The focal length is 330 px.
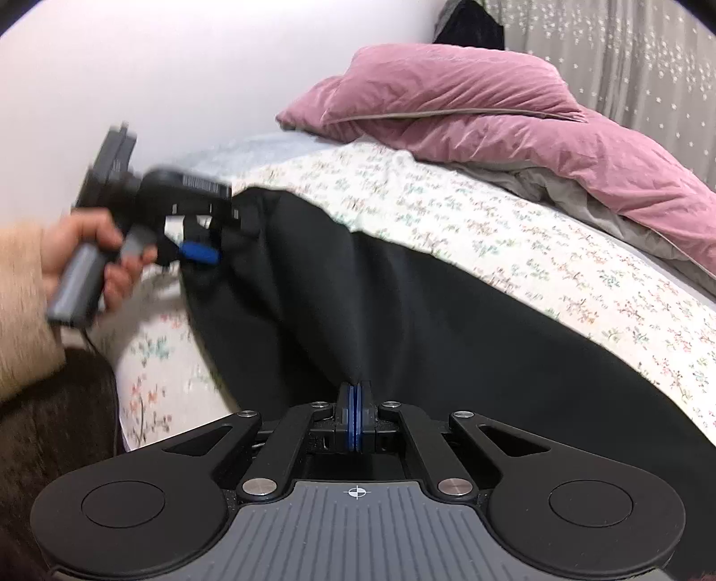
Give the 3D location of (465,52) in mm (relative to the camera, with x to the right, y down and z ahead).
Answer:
(277, -682, 656)

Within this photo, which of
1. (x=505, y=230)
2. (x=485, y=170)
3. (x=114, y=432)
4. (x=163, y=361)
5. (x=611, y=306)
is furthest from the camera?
(x=485, y=170)

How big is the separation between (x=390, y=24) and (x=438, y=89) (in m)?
1.427

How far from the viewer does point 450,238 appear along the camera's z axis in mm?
445

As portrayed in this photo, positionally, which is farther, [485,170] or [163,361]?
[485,170]

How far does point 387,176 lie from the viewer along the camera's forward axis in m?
0.614

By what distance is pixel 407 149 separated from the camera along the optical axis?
757 millimetres

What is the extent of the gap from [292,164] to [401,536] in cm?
71.7

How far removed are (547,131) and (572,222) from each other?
0.205 metres

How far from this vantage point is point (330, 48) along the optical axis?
1.221 m

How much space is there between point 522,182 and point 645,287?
36.0 cm

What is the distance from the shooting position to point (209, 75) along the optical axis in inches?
36.14

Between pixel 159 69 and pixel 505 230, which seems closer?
pixel 505 230

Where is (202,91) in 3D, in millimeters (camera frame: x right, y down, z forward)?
(-585, -811, 942)

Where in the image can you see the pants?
(402, 322)

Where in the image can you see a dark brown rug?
(53,425)

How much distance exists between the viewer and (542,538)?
0.039 metres

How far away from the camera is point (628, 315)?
0.337 meters

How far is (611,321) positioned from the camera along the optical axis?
32.3cm
